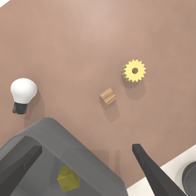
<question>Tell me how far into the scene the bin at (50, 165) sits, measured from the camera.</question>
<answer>18.7 cm</answer>
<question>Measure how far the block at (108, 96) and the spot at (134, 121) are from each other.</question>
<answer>7.2 cm</answer>
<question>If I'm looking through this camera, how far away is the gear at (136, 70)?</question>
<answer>16.1 cm</answer>
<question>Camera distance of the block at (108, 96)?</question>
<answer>15.7 cm</answer>
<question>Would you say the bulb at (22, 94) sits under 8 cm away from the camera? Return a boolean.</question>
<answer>false</answer>
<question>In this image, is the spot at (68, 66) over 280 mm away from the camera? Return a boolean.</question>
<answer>false</answer>
